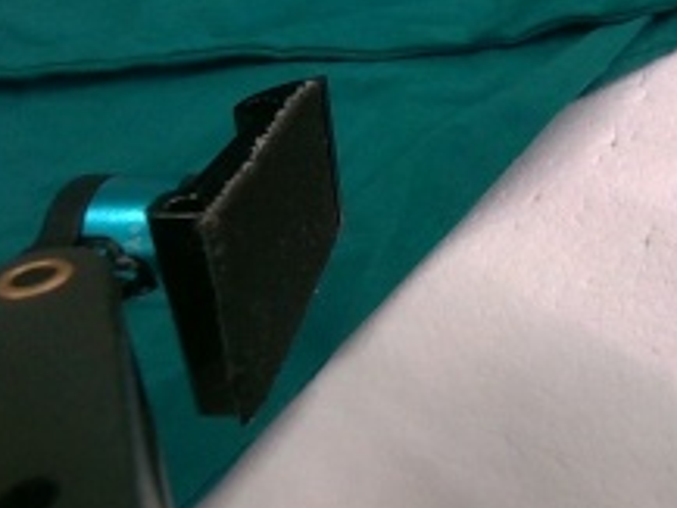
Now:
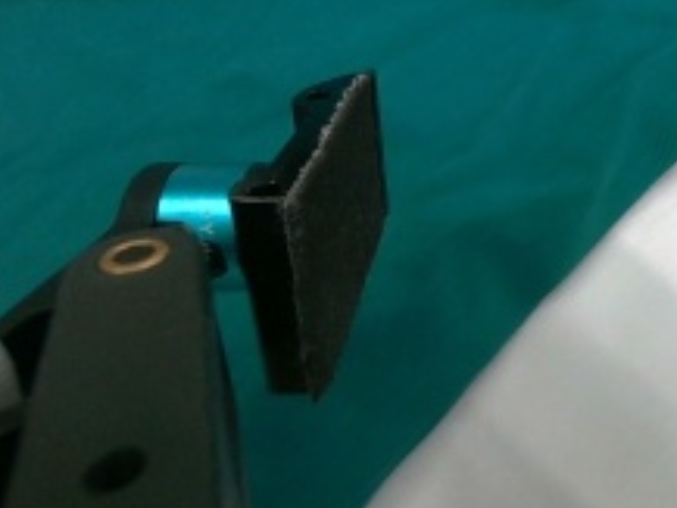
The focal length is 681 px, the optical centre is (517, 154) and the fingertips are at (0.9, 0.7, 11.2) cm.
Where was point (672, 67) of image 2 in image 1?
[453, 139]
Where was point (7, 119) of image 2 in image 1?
out of view
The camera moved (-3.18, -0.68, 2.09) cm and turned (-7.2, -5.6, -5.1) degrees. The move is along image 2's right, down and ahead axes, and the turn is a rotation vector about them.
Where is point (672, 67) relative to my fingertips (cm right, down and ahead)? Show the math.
Match in image 1: (453, 139)
Lens distortion: small
With the camera's turn undone = (453, 139) rotated by (7.2, 5.6, 5.1) degrees = (525, 50)
Shift in x = 525 - 672 = -147 px
Pixels from centre = 525 - 517 = 8 px
Depth = (focal length · move right - pixels from centre · move ahead) / shift = (681 · (-3.18) - 8 · 2.09) / (-147) = (-2165.58 - 16.72) / (-147) = -2182.3 / (-147) = 14.8 cm
Right of the camera = (x - centre x) · depth / focal length = (672 - 517) · 14.8 / 681 = 3.4 cm
Down from the camera = (y - centre y) · depth / focal length = (67 - 154) · 14.8 / 681 = -1.9 cm
From the fingertips = (right, down, depth) - fingertips = (3.4, -1.9, 14.8) - (0.9, 0.7, 11.2) = (2.5, -2.6, 3.6) cm
Would closing now pinch that exact spot? no
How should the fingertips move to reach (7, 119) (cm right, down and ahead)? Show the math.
Match in image 1: out of view, so can't triangulate
Depth by eye ≈ 15.7 cm
Right of the camera = (x - centre x) · depth / focal length = (7 - 517) · 15.7 / 681 = -11.8 cm
Down from the camera = (y - centre y) · depth / focal length = (119 - 154) · 15.7 / 681 = -0.8 cm
From the fingertips = (right, down, depth) - fingertips = (-11.8, -0.8, 15.7) - (0.9, 0.7, 11.2) = (-12.7, -1.5, 4.5) cm
Would closing now pinch that exact spot? no
